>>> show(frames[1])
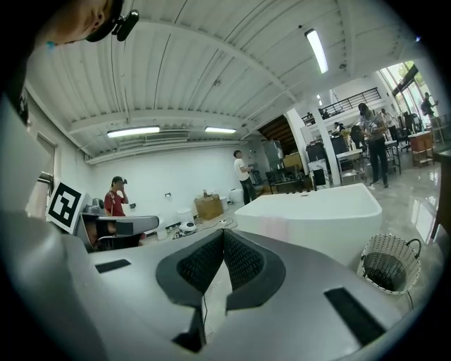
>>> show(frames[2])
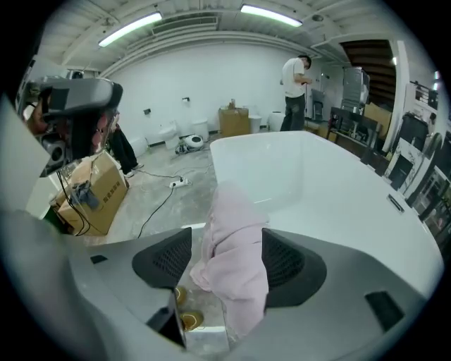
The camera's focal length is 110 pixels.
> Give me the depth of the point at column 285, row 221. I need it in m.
approximately 0.63 m
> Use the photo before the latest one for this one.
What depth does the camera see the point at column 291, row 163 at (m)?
approximately 3.30 m
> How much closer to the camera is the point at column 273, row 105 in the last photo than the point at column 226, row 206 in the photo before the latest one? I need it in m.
1.01 m
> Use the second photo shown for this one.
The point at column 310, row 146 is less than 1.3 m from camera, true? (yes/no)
yes
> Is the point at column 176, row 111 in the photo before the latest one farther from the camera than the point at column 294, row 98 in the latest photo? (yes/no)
yes
